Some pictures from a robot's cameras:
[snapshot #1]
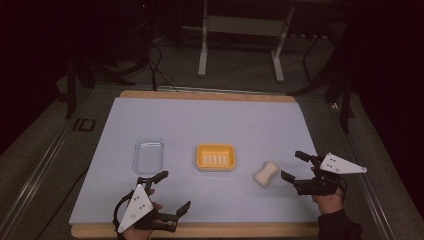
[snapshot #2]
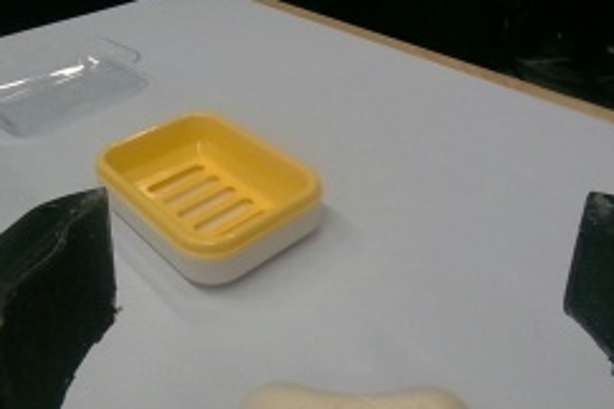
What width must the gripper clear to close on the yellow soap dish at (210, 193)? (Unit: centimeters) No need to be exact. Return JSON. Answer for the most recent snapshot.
{"estimate_cm": 10}
